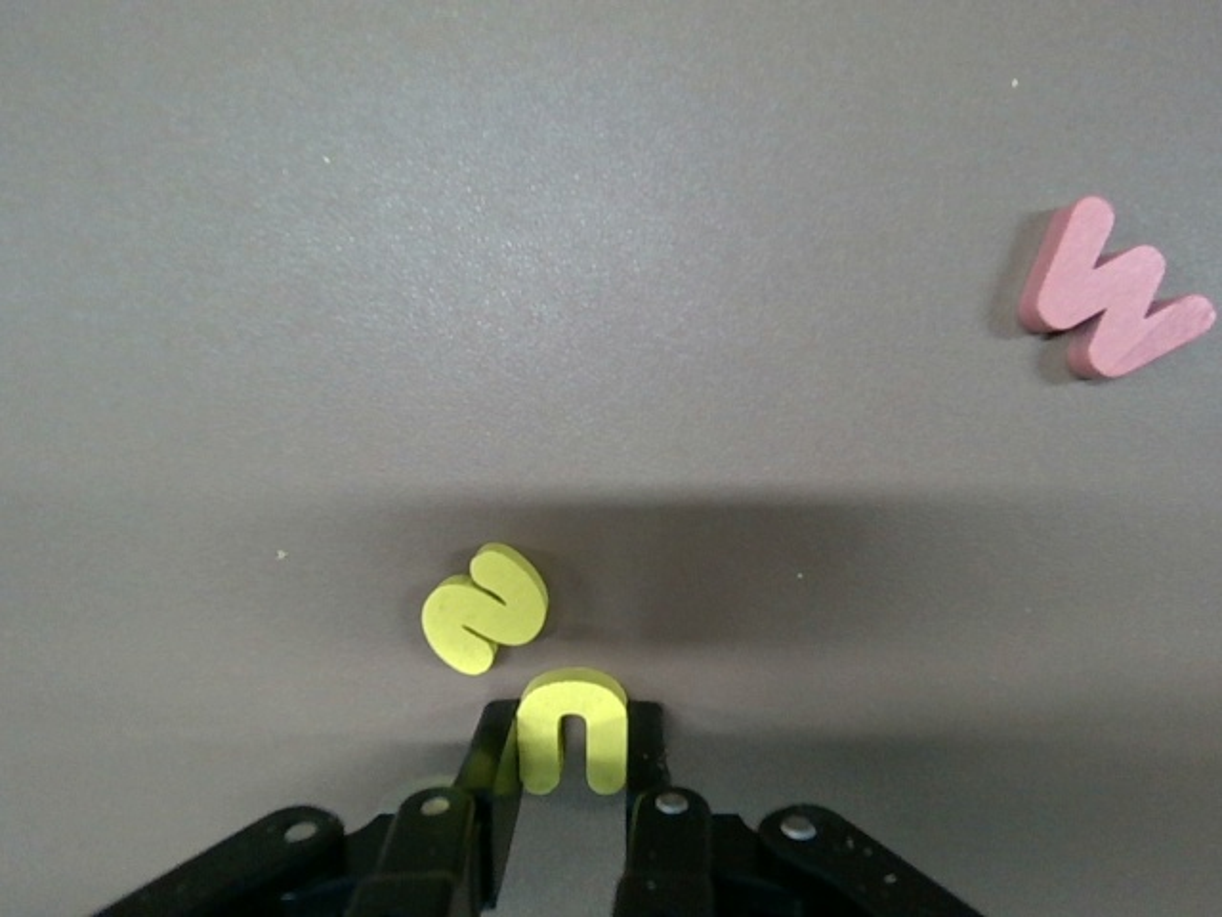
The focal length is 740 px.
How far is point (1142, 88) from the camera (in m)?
0.142
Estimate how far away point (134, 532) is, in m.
0.152
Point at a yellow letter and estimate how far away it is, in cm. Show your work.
Pixel: (592, 696)
Endpoints: (518, 731), (627, 731)
Apparent size = 627 - 518 = 109 px
Physical size ≈ 2.2 cm
Distance = focal length · physical size / apparent size = 740 · 2.2 / 109 = 14.9 cm
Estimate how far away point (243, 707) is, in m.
0.156
